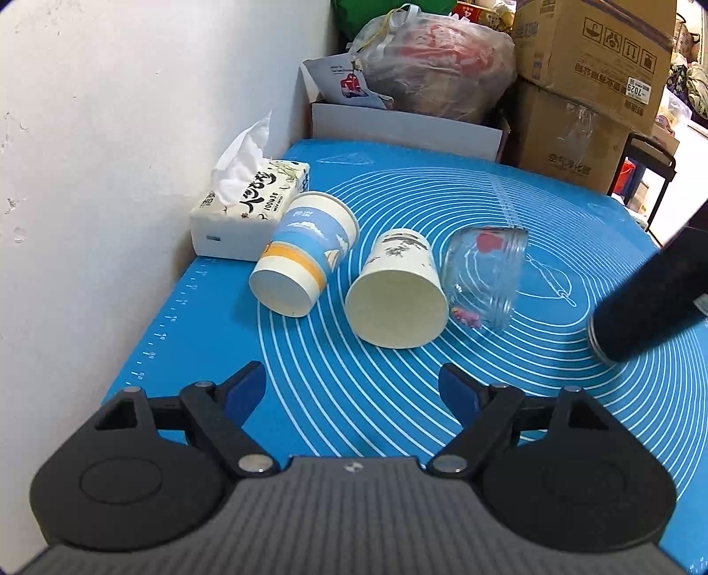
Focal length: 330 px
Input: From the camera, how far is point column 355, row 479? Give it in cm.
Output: 5.6 centimetres.
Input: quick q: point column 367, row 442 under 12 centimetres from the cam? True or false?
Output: False.
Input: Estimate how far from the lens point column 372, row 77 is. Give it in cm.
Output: 53.8 centimetres.
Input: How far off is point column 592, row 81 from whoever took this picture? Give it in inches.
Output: 14.6 inches.
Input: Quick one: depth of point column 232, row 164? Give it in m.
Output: 0.261 metres.
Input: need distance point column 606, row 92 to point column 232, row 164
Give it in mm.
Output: 605 millimetres.
